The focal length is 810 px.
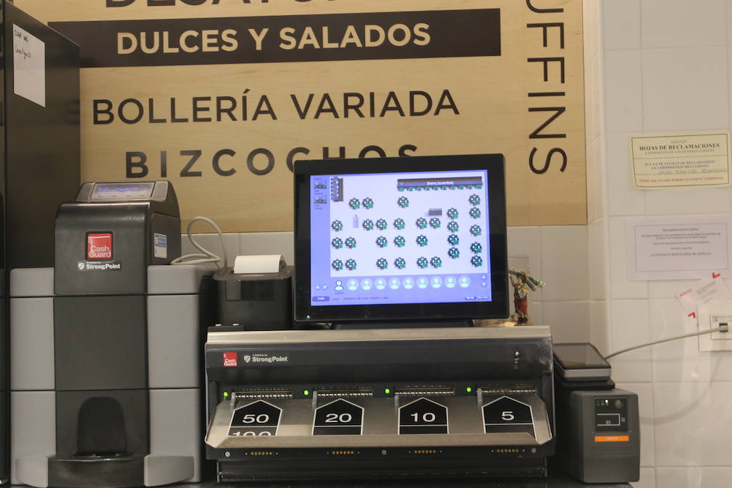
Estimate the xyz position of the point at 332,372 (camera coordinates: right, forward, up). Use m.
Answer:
(-0.08, 1.98, -0.32)

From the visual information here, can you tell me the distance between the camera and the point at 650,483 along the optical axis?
7.84 feet

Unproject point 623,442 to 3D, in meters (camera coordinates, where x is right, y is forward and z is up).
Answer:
(0.60, 1.93, -0.47)

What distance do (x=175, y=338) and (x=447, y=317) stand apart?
0.69m

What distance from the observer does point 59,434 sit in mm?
1988

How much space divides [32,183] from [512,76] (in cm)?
157

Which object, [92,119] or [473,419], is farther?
[92,119]

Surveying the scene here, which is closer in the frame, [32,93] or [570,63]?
[32,93]

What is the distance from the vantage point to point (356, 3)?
2.79 metres

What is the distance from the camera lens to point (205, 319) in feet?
6.87

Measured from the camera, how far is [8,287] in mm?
2050

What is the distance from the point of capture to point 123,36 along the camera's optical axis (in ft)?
9.06

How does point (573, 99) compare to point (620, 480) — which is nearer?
point (620, 480)

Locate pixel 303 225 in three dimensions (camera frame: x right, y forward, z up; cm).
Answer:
(-16, 208, 5)

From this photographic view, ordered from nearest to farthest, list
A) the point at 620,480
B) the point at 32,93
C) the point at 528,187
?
the point at 620,480
the point at 32,93
the point at 528,187

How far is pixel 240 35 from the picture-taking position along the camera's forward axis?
9.09ft

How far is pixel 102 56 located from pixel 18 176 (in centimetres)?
75

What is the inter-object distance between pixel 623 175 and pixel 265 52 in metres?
1.24

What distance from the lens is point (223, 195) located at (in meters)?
2.74

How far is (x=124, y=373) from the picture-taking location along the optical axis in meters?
2.00

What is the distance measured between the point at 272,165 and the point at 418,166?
80cm

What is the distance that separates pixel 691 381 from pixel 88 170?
2038 mm

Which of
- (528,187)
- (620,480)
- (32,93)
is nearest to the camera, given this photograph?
(620,480)
